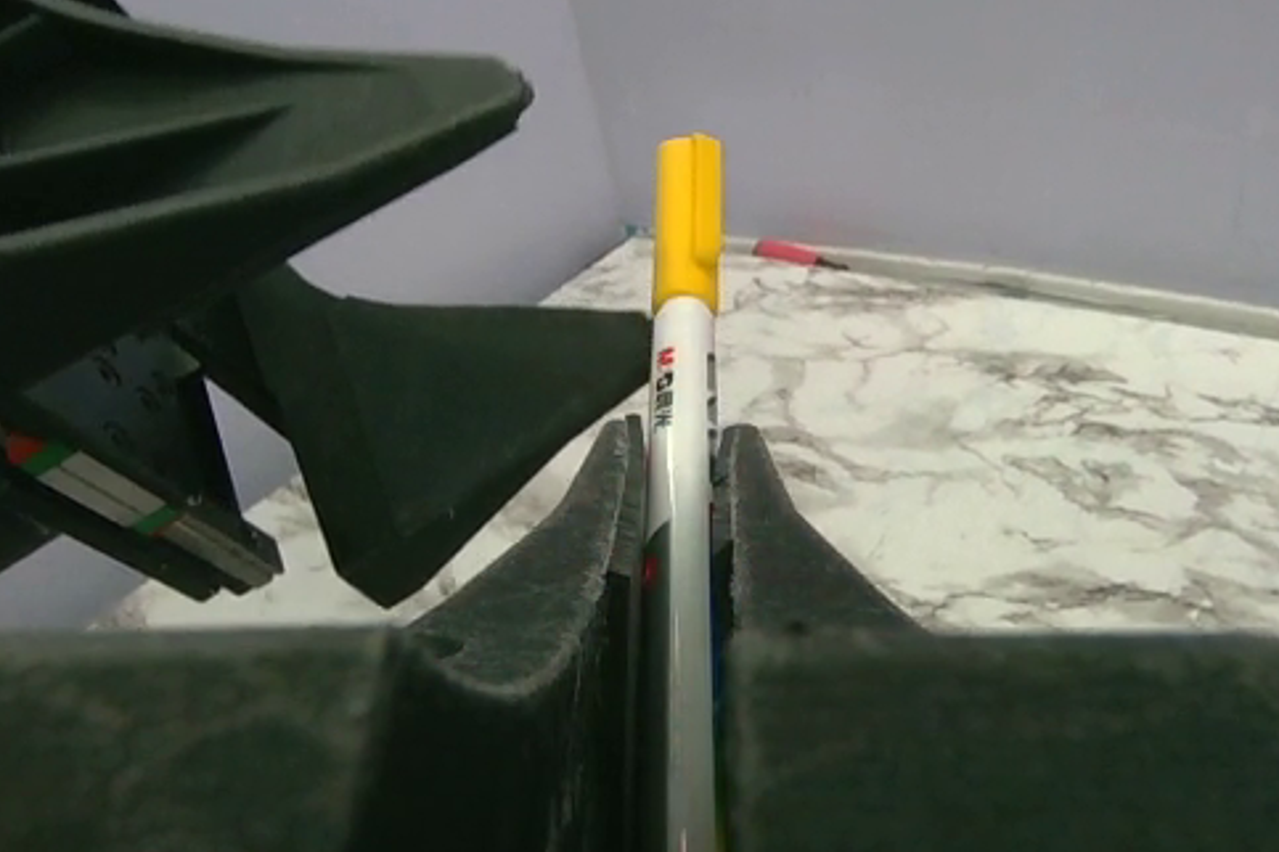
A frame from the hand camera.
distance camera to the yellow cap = 18.0 cm
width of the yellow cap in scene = 1.1 cm
